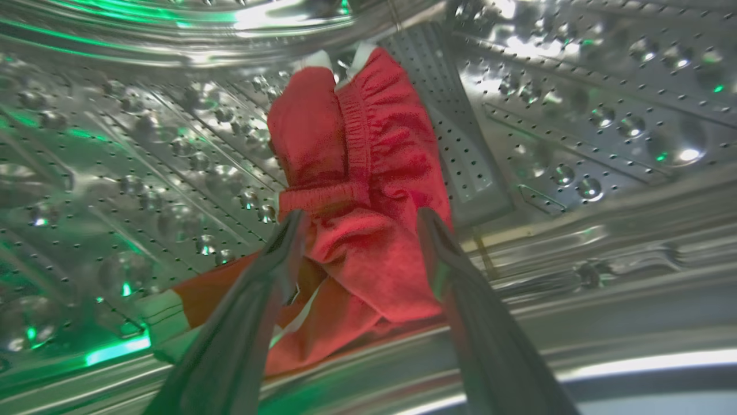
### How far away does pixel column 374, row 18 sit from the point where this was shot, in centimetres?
27.5 cm.

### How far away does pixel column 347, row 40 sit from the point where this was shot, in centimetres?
28.4 cm.

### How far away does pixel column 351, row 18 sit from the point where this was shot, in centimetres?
27.3 cm.

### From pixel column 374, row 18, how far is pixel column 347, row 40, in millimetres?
33 mm.

